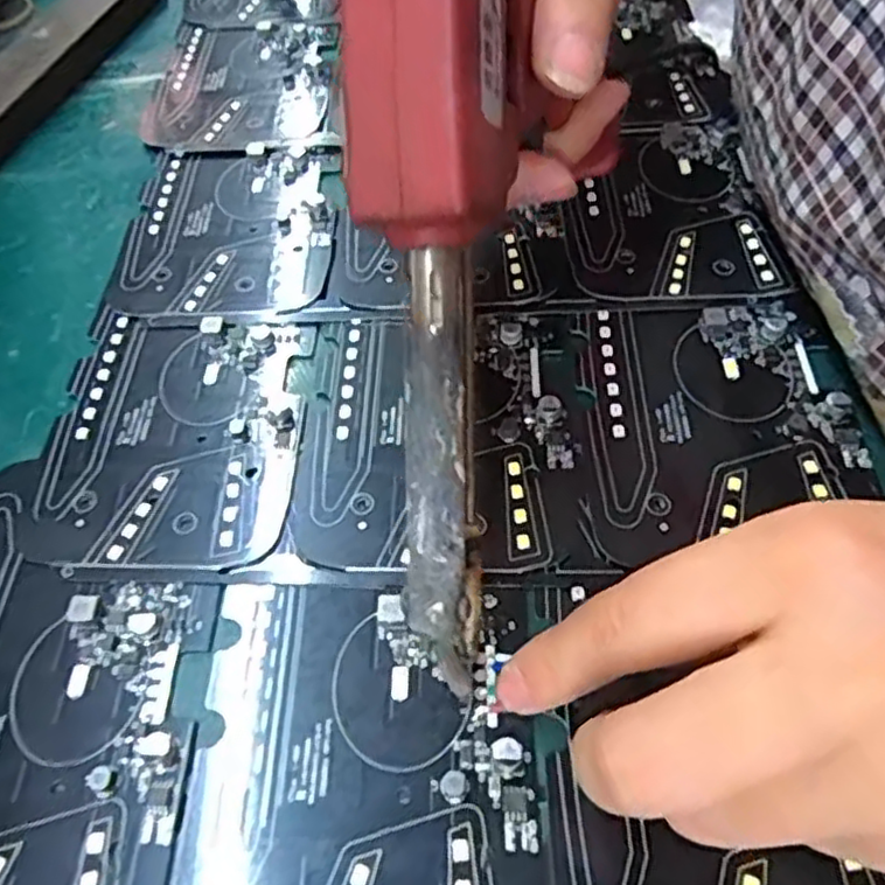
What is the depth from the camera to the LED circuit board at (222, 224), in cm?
28.1
